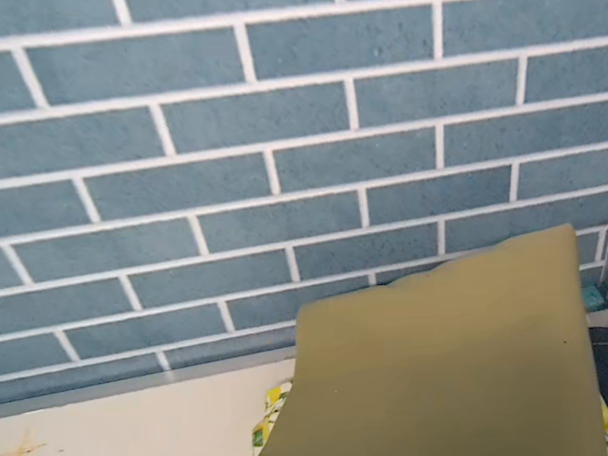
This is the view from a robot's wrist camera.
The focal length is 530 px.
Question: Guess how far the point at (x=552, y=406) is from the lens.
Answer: 26.3 centimeters

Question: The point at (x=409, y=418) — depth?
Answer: 30.7 centimeters

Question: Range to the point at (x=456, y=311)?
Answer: 33.5 centimeters

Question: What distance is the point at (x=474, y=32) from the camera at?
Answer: 34.6 centimeters

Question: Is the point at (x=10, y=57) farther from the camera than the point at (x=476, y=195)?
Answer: No

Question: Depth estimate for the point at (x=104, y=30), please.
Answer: 34.6 centimeters

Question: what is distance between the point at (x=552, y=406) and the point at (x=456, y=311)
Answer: 8.7 centimeters

